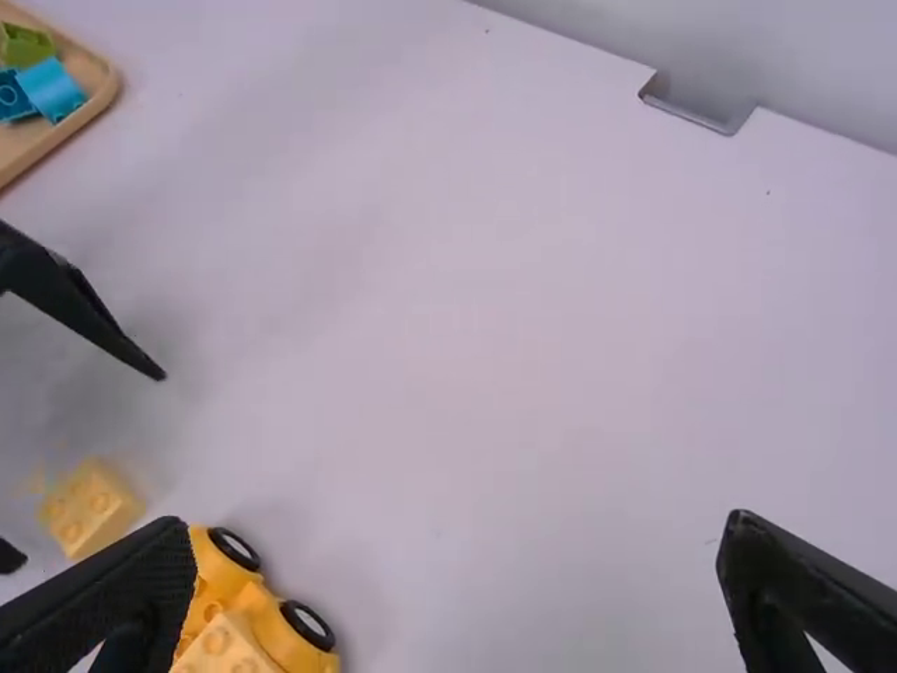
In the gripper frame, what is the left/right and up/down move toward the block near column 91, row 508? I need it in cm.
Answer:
left: 16.7, then down: 10.6
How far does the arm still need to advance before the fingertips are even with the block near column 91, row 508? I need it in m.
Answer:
0.123
